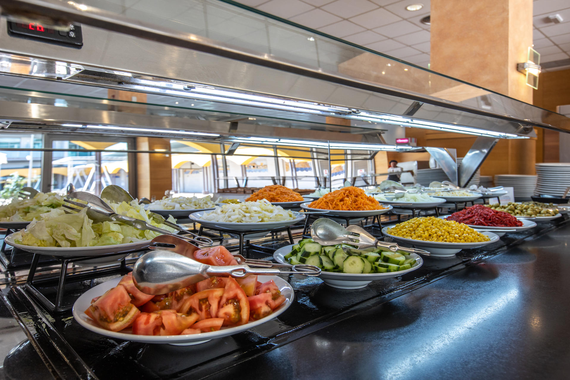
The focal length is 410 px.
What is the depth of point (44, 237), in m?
0.72
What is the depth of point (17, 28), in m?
0.56
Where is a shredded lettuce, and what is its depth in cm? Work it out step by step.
Position in the image: (86, 229)
Endpoints: (14, 234), (175, 222)
Apparent size = √((175 − 14)² + (234 − 222)²) = 161 px
Physical size ≈ 30.0 cm
Distance from the camera = focal length × physical size / apparent size = 410 × 30.0 / 161 = 76.4 cm
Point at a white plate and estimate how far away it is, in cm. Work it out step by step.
Position in the image: (172, 339)
Endpoints: (76, 320), (292, 303)
Apparent size = √((292 − 76)² + (320 − 303)²) = 217 px
Physical size ≈ 28.6 cm
Distance from the camera = focal length × physical size / apparent size = 410 × 28.6 / 217 = 54.0 cm
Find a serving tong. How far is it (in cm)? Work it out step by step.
Position in the image: (189, 270)
Endpoints: (134, 267), (319, 269)
Apparent size = √((319 − 134)² + (269 − 267)²) = 185 px
Physical size ≈ 24.7 cm
Distance from the camera = focal length × physical size / apparent size = 410 × 24.7 / 185 = 54.7 cm
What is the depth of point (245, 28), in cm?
76.7
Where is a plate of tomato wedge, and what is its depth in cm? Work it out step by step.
Position in the image: (183, 307)
Endpoints: (74, 317), (293, 297)
Apparent size = √((293 − 74)² + (317 − 297)²) = 220 px
Physical size ≈ 30.2 cm
Distance from the camera = focal length × physical size / apparent size = 410 × 30.2 / 220 = 56.3 cm
